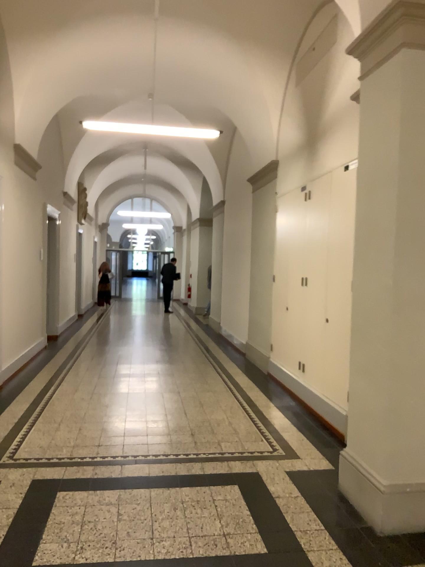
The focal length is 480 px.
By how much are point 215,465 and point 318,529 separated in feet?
3.46

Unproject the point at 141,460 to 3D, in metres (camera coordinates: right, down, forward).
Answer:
(-0.55, 1.36, 3.63)

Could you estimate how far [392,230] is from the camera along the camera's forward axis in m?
2.75

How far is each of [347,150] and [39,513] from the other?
151 inches

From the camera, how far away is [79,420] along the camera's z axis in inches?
175

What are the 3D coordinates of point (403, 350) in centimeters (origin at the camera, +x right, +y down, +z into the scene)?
(106, 38, 268)

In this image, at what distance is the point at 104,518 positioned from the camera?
280 centimetres

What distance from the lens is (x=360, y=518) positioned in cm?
288

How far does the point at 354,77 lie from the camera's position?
15.0 ft

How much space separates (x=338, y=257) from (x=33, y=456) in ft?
10.6

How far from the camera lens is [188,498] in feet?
10.0

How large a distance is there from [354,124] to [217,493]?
3.39 m

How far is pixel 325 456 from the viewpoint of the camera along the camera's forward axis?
12.6 feet

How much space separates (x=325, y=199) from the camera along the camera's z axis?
491 cm

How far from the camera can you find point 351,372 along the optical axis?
3.19 metres

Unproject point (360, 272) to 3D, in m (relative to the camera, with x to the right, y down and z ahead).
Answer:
(0.97, -0.06, 3.13)

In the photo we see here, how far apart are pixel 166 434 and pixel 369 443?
1.88 m
